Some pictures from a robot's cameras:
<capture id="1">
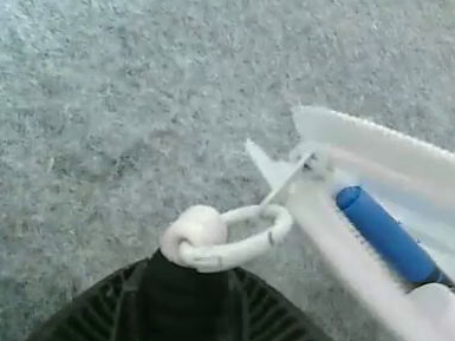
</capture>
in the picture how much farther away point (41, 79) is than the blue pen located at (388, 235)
7.3 cm
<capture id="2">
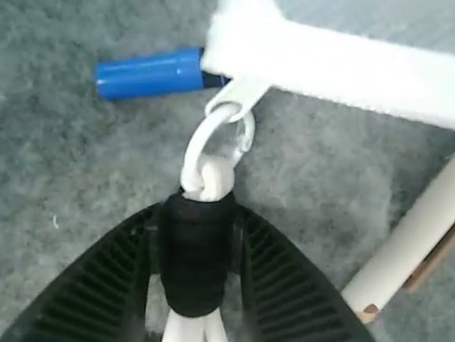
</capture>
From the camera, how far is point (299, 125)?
11.6 cm
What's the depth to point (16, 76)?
11.2 cm
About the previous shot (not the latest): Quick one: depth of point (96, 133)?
24.8 cm
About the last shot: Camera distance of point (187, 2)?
10.8 cm
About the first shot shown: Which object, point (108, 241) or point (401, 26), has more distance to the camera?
point (401, 26)
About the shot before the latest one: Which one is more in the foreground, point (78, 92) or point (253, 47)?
point (78, 92)
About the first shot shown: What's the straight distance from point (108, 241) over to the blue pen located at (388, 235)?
11.6 cm
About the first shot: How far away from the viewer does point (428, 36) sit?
44.0 cm
